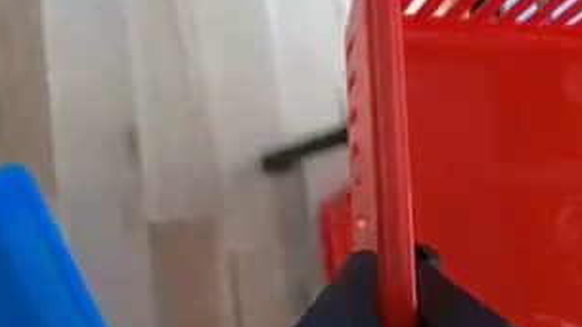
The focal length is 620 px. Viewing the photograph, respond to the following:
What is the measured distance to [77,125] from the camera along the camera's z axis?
33.0 cm

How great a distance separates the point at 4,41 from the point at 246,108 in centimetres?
13.5

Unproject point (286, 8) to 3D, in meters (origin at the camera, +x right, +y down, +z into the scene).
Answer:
(-0.002, -0.101, 0.408)

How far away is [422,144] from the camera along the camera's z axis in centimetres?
17.9

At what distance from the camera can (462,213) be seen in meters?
0.177

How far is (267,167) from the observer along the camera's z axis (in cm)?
38.3

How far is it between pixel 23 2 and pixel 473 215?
10.25 inches

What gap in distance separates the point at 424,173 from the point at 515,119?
35mm

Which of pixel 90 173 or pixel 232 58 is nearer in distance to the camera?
pixel 90 173

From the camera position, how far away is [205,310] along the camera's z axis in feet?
1.143

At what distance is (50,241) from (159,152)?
0.331 ft

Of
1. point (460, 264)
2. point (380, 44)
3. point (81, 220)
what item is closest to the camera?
point (380, 44)

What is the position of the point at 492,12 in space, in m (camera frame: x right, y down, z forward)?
(0.058, -0.043, 0.176)

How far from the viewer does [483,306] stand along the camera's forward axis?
0.265 feet

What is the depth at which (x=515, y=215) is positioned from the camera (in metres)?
0.181

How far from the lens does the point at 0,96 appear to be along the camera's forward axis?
1.029 ft

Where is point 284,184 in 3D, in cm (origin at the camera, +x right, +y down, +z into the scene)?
(-0.3, 1.3, 38.7)

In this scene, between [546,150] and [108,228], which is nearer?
[546,150]

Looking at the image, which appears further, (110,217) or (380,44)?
(110,217)

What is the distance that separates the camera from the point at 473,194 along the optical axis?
0.588ft

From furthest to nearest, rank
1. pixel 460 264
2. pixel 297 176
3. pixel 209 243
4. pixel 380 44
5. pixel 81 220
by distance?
pixel 297 176 → pixel 209 243 → pixel 81 220 → pixel 460 264 → pixel 380 44

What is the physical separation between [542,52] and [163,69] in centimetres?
22.7

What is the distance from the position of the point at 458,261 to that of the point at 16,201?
0.184 meters
